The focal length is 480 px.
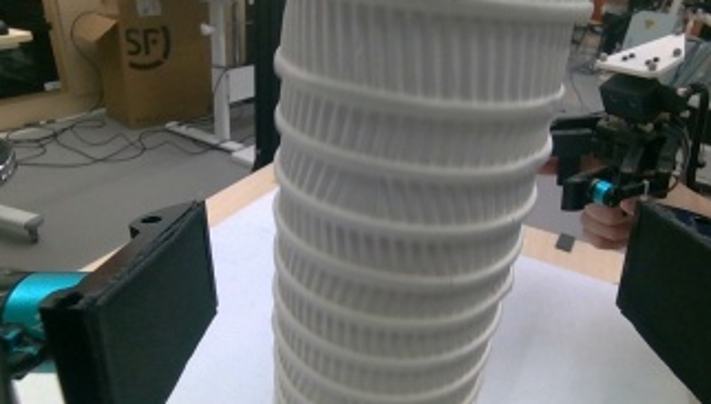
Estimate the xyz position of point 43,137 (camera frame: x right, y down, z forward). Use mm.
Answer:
(-1482, -303, 2332)

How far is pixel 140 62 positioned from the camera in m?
2.411

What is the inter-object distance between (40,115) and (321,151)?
2877 millimetres

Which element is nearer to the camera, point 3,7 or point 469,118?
point 469,118

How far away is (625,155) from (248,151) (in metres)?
2.085

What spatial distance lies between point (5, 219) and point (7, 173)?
725 millimetres

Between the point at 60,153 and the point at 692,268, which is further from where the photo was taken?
the point at 60,153

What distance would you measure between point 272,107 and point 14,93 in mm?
1671

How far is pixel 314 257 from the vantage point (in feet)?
0.417

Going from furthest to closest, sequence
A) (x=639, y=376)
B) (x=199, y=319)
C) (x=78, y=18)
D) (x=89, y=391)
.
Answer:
(x=78, y=18) > (x=639, y=376) > (x=199, y=319) > (x=89, y=391)

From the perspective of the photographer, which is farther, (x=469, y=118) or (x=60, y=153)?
(x=60, y=153)

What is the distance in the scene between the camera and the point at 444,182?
107 millimetres

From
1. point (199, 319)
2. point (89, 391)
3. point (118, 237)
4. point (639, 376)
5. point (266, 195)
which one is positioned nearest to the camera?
point (89, 391)

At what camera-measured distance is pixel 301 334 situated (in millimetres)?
143

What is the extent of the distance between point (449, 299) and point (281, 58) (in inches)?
2.96

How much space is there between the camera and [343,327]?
133 mm

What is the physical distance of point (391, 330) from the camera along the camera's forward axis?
12.7cm

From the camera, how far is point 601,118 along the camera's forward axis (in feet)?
1.293

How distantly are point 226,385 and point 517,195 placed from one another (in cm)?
32.1

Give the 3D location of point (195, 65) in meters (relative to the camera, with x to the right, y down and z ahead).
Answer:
(-0.847, -0.726, 2.602)

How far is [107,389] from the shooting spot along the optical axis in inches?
2.56

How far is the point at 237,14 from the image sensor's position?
2315mm

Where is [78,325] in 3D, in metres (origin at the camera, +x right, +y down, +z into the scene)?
(-0.036, 0.016, 0.062)
